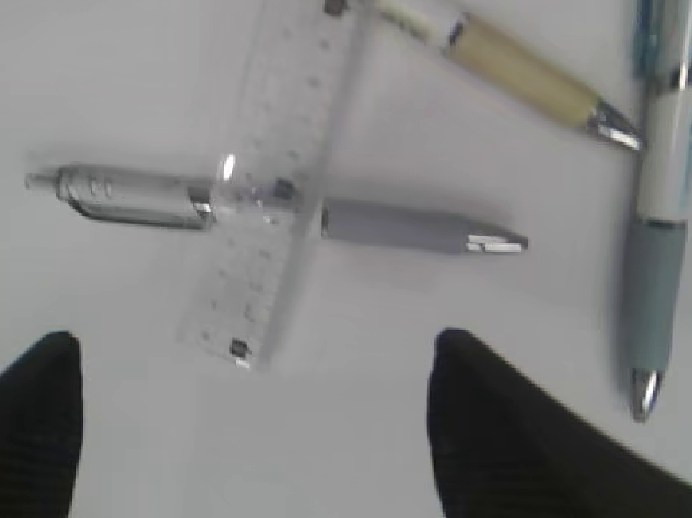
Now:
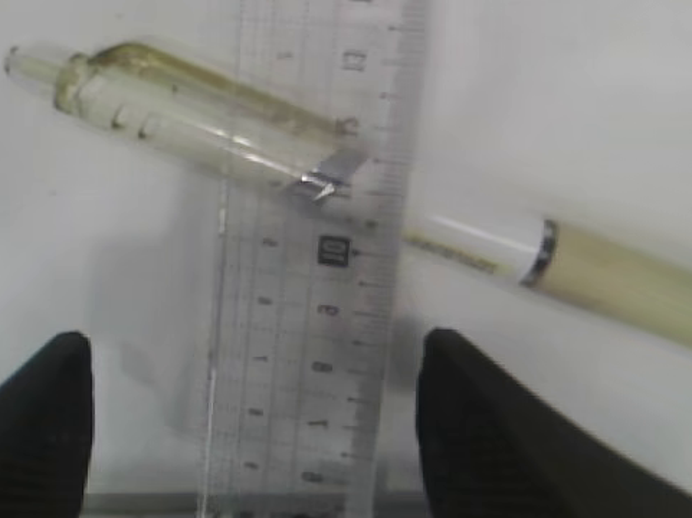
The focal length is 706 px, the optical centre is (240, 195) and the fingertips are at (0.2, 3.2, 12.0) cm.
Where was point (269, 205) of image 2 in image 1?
out of view
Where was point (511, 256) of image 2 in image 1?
[438, 29]
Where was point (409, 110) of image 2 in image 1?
out of view
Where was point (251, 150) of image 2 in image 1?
out of view
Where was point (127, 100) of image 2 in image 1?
out of view
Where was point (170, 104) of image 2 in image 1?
out of view
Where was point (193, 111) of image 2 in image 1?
out of view
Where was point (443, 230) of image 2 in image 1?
[401, 7]
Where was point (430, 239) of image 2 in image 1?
[393, 12]
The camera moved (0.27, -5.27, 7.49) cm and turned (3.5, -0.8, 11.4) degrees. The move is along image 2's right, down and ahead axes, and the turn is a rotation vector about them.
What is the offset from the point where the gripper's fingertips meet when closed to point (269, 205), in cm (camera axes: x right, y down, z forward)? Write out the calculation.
Same point in image 1: out of view, so can't triangulate
Estimated depth ≈ 12.5 cm
Right of the camera = (x - centre x) × depth / focal length = (269 - 240) × 12.5 / 706 = 0.5 cm
Down from the camera = (y - centre y) × depth / focal length = (205 - 195) × 12.5 / 706 = 0.2 cm
Offset = (right, down, depth) - fingertips = (0.5, 0.2, 12.5) - (0.2, 3.2, 12.0) = (0.3, -3.0, 0.5) cm
Between the fingers? no
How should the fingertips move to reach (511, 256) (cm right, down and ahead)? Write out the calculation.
Same point in image 1: (438, 29)
Lens distortion: small
With the camera's turn undone = (438, 29) rotated by (-3.5, 0.8, -11.4) degrees = (414, 37)
Parallax in y = 37 - 256 = -219 px
Pixels from centre = 37 - 195 = -158 px
Depth = (focal length × move down - pixels from centre × move ahead) / parallax = (706 × (-5.27) - (-158) × 7.49) / (-219) = (-3720.62 - (-1183.42)) / (-219) = -2537.2 / (-219) = 11.6 cm
Right of the camera = (x - centre x) × depth / focal length = (511 - 240) × 11.6 / 706 = 4.5 cm
Down from the camera = (y - centre y) × depth / focal length = (256 - 195) × 11.6 / 706 = 1.0 cm
Offset = (right, down, depth) - fingertips = (4.5, 1.0, 11.6) - (0.2, 3.2, 12.0) = (4.3, -2.2, -0.4) cm
Between the fingers? no
